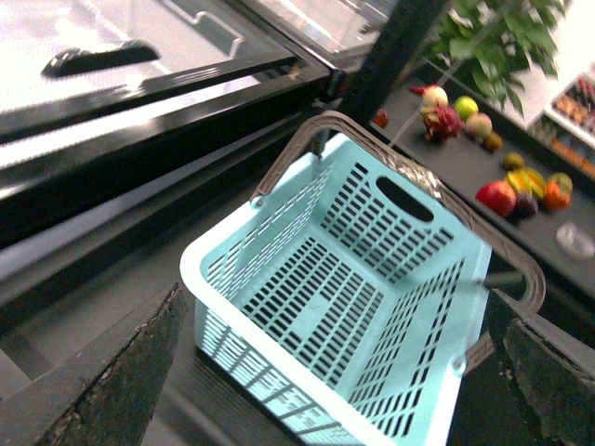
[request] Report the depth value at the surface at 561,361.
(a) 32.2 cm
(b) 7.5 cm
(c) 15.5 cm
[reply] b
[request] Depth to the basket located at 344,297, please.
(a) 62.4 cm
(b) 43.0 cm
[reply] a
[request] The surface at 111,334 and the surface at 250,294: which of them is farther from the lens?
(a) the surface at 250,294
(b) the surface at 111,334
[reply] a
[request] Estimate depth: the surface at 225,331.
(a) 53.1 cm
(b) 31.4 cm
(c) 89.9 cm
(d) 152.1 cm
[reply] b
[request] How far apart, point to point, are the basket located at 344,297 and the surface at 111,334?
(a) 181.8 cm
(b) 56.8 cm
(c) 101.6 cm
(d) 31.7 cm
[reply] b
